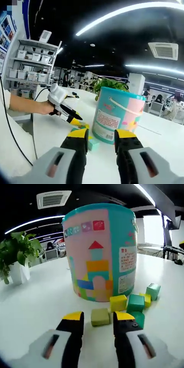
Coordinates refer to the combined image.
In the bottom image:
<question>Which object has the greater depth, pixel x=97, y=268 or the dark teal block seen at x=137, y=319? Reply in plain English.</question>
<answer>Pixel x=97, y=268, it's more distant.</answer>
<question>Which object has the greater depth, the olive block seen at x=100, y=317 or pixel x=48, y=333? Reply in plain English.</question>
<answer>The olive block seen at x=100, y=317, it's more distant.</answer>
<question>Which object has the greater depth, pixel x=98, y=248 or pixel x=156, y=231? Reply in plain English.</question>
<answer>Pixel x=156, y=231, it's more distant.</answer>
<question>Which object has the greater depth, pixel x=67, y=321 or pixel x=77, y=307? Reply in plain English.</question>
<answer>Pixel x=77, y=307, it's more distant.</answer>
